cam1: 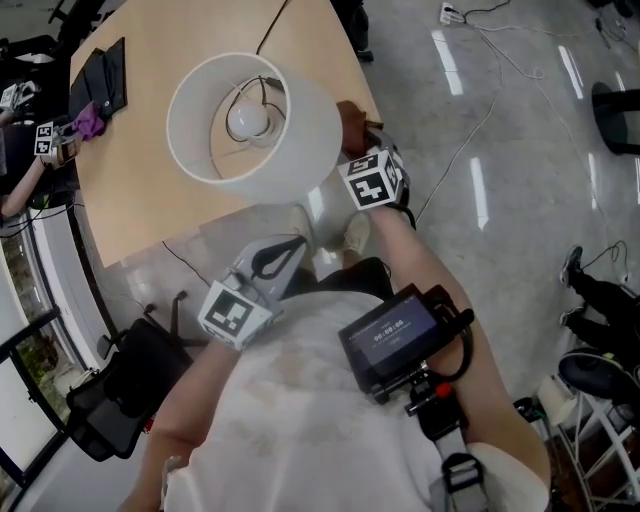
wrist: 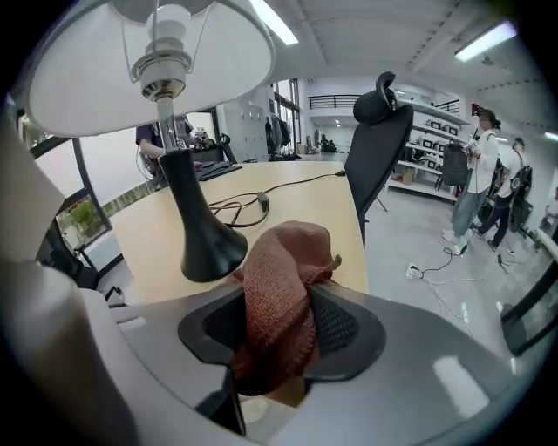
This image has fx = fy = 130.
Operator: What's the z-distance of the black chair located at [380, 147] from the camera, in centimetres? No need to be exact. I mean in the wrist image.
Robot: Roughly 34 cm.
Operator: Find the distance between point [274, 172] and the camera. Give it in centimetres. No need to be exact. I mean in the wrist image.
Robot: Roughly 60 cm.
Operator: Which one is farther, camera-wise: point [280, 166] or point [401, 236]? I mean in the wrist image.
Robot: Point [401, 236].
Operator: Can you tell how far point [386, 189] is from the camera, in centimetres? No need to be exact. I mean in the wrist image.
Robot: Roughly 227 cm.
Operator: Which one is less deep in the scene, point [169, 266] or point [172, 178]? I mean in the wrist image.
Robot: Point [172, 178].
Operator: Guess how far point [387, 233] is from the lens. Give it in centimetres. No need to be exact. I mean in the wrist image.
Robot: Roughly 126 cm.
